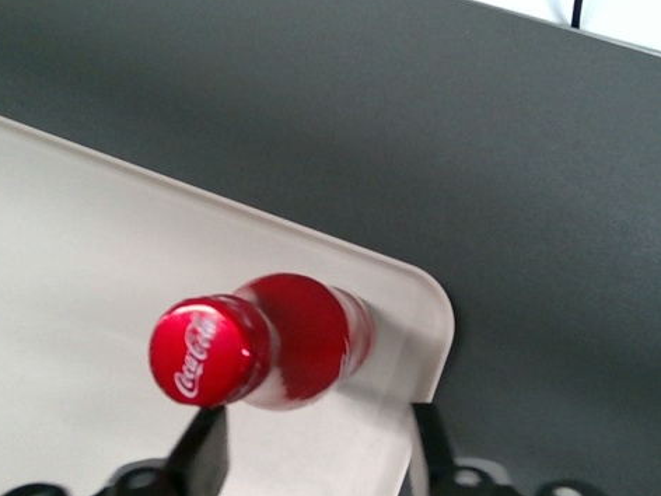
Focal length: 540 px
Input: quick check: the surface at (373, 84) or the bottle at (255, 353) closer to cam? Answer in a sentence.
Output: The nearer one is the bottle at (255, 353).
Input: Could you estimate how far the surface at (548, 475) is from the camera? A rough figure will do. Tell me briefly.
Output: Depth: 30 centimetres.
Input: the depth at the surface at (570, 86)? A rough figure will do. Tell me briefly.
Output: Somewhere near 32 centimetres.
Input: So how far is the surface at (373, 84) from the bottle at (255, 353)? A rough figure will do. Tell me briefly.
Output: About 23 centimetres apart.
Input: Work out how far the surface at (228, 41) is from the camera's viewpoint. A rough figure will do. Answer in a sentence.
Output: I'd estimate 34 centimetres.
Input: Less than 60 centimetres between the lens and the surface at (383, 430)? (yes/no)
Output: Yes
